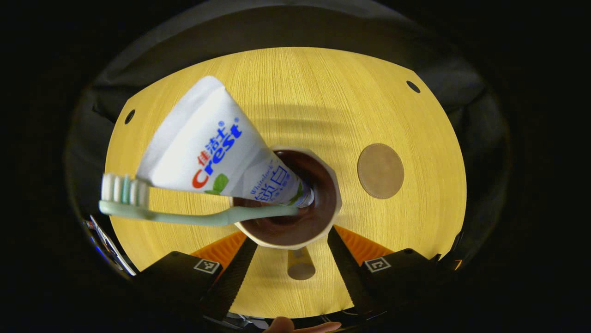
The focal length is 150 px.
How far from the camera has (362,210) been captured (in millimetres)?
208

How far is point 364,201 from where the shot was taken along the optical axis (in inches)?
8.31

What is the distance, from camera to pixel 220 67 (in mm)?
258

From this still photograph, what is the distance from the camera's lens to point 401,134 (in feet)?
0.814

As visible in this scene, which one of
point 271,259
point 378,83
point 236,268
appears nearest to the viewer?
point 236,268

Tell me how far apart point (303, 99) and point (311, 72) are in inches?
3.96

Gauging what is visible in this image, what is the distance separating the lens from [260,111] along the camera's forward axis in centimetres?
23.4

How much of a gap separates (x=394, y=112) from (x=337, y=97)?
0.480ft

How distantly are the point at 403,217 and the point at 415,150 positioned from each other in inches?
6.58

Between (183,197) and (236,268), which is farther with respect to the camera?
(183,197)

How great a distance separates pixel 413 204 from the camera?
0.737 ft

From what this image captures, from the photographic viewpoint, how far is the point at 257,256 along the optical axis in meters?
0.193

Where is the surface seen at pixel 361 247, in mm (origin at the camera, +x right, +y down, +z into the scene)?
(52, 68, 90)

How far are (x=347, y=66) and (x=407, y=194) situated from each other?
0.372 metres

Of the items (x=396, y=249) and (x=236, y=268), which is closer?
(x=236, y=268)

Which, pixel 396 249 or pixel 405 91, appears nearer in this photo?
pixel 396 249

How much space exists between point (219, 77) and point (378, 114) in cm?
37.1

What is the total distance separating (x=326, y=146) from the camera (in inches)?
8.97

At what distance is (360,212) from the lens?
0.679 ft

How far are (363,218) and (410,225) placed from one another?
0.142 m

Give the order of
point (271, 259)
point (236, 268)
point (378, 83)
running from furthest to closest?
point (378, 83)
point (271, 259)
point (236, 268)

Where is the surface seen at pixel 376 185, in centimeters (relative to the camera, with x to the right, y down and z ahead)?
(13.8, 3.0, 21.8)

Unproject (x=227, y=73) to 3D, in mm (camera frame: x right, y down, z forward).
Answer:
(-158, -259, 253)
